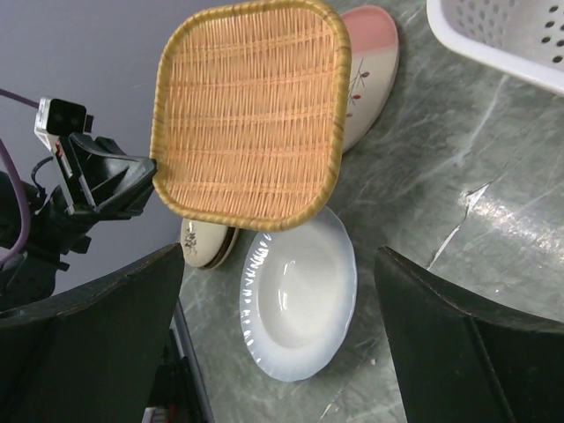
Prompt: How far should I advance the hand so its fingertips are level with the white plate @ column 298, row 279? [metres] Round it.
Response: The approach-axis offset between the TCP and the white plate @ column 298, row 279 is 0.11 m.

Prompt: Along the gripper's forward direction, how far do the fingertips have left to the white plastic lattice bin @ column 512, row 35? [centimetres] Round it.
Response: Moving straight along its axis, the tool tip reaches the level of the white plastic lattice bin @ column 512, row 35 after 19 cm.

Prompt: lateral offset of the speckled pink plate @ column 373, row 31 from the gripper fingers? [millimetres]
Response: For the fingers to line up with the speckled pink plate @ column 373, row 31, the hand should shift 102 mm right.

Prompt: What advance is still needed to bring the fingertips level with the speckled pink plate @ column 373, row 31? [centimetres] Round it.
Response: Counting only the direction the gripper points, the speckled pink plate @ column 373, row 31 is ahead of the jaw tips by 34 cm.

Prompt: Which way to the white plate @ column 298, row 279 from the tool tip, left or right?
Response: Aligning the TCP with the white plate @ column 298, row 279 requires a shift to the right.

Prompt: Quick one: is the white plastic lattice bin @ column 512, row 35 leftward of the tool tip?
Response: no

